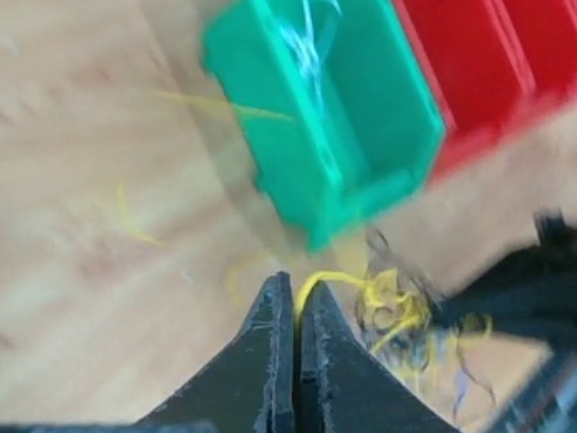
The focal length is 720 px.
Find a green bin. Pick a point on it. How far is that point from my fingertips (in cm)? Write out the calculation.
Where the fingertips would meet: pixel (296, 291), depth ≈ 14.9 cm
Green bin: pixel (277, 55), depth ≈ 44.2 cm
Ahead = object depth − fingertip depth = 44.2 − 14.9 = 29.3 cm
Right of the fingertips ≈ -1.4 cm
Down from the fingertips ≈ -11.1 cm
Total distance = √(ahead² + right² + down²) = √(29.3² + (-1.4)² + (-11.1)²) = 31.4 cm
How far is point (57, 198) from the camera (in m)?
0.421
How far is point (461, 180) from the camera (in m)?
0.642
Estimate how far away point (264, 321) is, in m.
0.114
